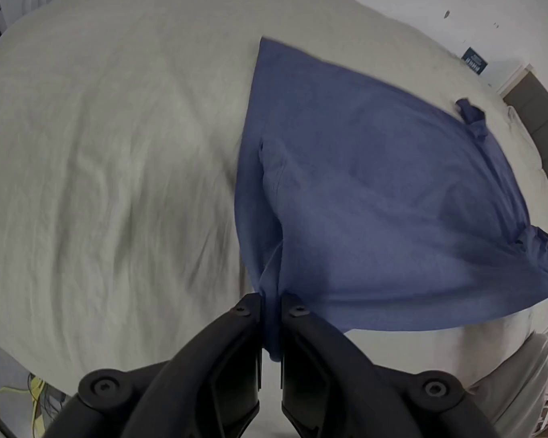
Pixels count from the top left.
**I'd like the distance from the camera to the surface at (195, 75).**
I'd estimate 21.3 centimetres.

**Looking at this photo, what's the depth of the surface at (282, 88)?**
23.1 centimetres.

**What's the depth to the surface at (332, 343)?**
The surface at (332, 343) sits about 7.0 centimetres away.

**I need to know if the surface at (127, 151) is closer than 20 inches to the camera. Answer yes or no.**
Yes

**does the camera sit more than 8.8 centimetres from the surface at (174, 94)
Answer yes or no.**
Yes

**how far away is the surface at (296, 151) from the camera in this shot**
20.5 centimetres or so.

